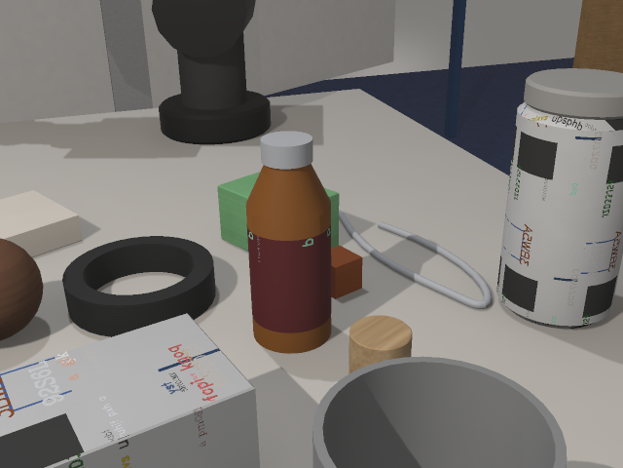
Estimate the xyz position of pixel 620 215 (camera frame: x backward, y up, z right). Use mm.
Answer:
(-415, 11, 185)

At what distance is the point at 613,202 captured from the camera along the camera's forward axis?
1.335 ft

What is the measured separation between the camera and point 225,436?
28.9 cm

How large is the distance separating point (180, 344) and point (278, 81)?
4.59m

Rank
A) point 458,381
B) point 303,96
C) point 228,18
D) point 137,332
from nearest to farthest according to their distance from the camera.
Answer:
1. point 458,381
2. point 137,332
3. point 228,18
4. point 303,96

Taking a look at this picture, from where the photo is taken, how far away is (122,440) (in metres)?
0.26

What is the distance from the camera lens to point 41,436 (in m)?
0.26

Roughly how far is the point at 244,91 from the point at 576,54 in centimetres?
232.7

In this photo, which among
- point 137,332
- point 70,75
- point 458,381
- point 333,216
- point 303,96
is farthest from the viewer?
point 70,75

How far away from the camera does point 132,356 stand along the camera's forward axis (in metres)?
0.31

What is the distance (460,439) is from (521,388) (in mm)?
35

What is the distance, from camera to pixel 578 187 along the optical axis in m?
0.40

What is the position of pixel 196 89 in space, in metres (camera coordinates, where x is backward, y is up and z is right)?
(-0.811, 0.169, -0.135)

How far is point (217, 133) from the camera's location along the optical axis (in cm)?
80.1

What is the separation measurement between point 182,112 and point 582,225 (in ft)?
1.71

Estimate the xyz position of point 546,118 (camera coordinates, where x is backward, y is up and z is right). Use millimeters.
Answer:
(-400, 67, 136)

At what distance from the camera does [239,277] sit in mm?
517

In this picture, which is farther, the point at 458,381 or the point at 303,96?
the point at 303,96

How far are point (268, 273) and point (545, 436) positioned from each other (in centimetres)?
22.6

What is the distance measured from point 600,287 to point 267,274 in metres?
0.21

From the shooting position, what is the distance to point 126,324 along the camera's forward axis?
44.2cm

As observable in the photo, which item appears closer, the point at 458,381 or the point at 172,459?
the point at 458,381

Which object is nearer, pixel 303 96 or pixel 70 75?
pixel 303 96
